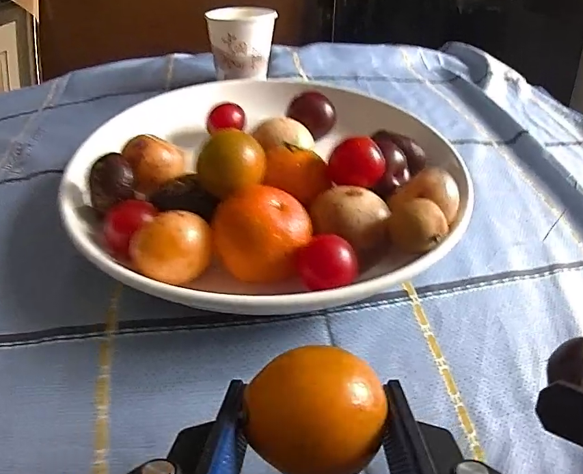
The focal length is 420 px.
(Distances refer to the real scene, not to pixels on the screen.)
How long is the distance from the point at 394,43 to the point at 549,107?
2.694 ft

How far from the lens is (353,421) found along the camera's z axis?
92mm

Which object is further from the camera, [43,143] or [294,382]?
[43,143]

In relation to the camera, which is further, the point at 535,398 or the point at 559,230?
the point at 559,230

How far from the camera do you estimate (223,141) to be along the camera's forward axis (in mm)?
209

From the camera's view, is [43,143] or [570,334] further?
[43,143]

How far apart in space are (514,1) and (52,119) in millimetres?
1381

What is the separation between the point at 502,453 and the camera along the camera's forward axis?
15.0 cm

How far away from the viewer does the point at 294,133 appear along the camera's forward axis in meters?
0.280

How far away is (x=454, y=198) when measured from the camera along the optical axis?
0.704ft

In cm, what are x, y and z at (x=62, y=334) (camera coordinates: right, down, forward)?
(-11.9, 4.7, 19.1)

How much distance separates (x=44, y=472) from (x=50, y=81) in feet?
1.714

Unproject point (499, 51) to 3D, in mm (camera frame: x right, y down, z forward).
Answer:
(687, -652, 1206)

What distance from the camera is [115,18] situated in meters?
1.034

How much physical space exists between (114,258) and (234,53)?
11.22 inches

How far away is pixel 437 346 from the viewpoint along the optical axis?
0.639ft

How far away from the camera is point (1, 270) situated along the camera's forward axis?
0.733 ft
